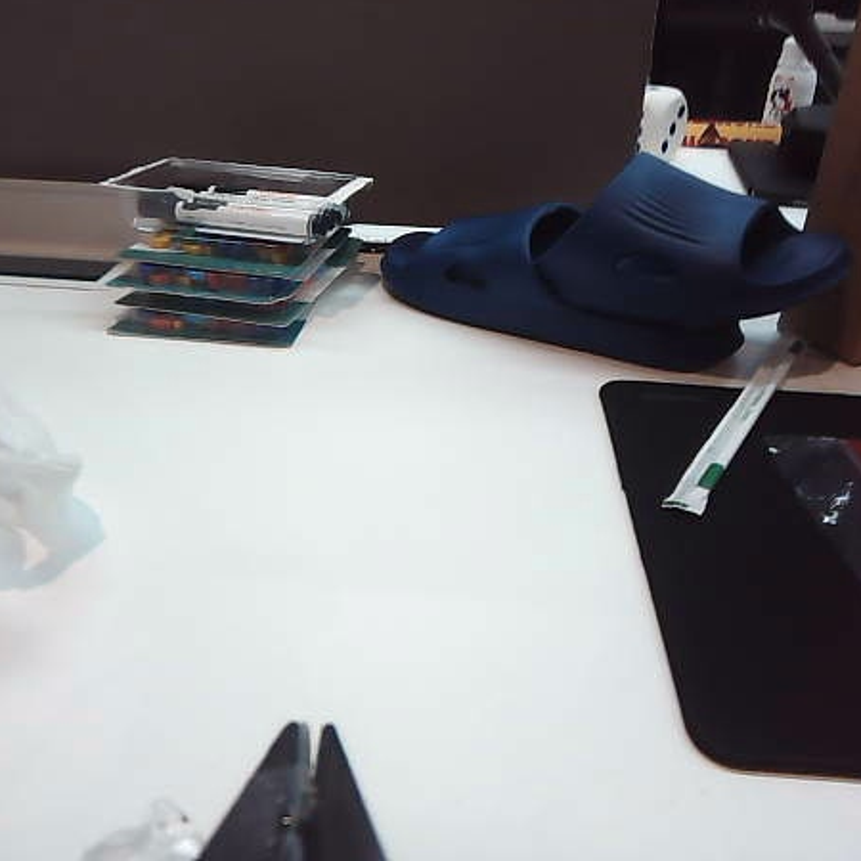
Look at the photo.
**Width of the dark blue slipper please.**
3.7 in.

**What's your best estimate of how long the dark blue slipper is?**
5.6 in.

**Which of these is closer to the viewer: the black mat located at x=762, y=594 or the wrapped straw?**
The black mat.

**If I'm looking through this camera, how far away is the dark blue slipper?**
21.5 in.

